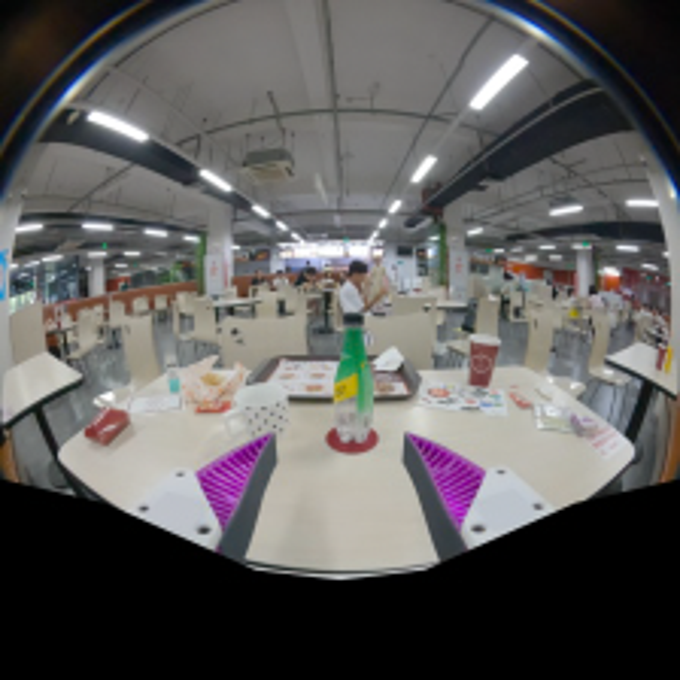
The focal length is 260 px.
> What's the camera depth reading for the snack packet at (210,390)? Reply in plain English.
About 0.54 metres from the camera.
> Compute the depth of pixel (207,210) in camera coordinates. Reply in plain English.
Roughly 6.18 metres.
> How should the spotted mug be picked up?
Grip it gently by the handle or sides and keep it upright in case it holds liquid.
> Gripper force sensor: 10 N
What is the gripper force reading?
The gripper force sensor reads 10 N.
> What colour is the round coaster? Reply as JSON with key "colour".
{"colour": "red"}
> Could you estimate how far the pale tabletop at (335,502) is from the camera? Reply in plain English.
0.29 metres or so.
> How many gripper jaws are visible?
Two jaws
> Estimate the distance from the camera to the red cup at (481,362). Reply in plain English.
Maybe 0.60 metres.
